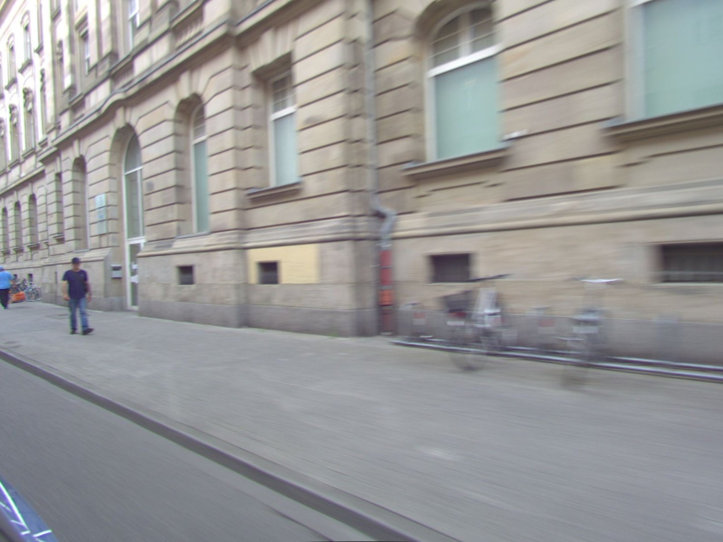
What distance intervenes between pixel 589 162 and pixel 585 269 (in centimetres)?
147

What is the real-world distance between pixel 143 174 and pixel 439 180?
36.9 feet

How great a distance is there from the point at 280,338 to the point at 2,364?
4.96m

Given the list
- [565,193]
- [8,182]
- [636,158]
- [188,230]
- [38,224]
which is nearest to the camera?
[636,158]

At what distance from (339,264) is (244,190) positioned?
3694 millimetres

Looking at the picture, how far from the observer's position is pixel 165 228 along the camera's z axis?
1278cm

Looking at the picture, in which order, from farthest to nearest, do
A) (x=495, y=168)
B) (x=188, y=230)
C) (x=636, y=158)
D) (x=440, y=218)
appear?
(x=188, y=230), (x=440, y=218), (x=495, y=168), (x=636, y=158)

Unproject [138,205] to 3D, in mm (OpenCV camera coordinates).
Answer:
(-8023, -2277, 16227)

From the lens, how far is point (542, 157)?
6.67 meters

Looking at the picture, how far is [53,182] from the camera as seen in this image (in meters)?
20.4

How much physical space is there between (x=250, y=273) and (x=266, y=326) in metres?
1.24

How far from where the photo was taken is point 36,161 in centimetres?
2444

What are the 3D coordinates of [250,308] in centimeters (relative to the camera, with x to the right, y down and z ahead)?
(-248, 81, 1008)

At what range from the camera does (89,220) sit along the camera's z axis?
1826cm

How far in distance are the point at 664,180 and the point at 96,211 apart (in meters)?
17.1

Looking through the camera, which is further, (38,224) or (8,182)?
(8,182)

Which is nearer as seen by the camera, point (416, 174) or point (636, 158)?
point (636, 158)

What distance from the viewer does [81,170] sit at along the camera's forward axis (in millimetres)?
18117

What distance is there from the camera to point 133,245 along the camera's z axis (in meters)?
16.0

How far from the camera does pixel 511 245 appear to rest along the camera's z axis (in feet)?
22.2

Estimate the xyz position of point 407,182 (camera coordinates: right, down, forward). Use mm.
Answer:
(846, -1586, 8322)

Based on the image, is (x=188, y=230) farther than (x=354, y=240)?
Yes

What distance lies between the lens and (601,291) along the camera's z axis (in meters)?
5.36
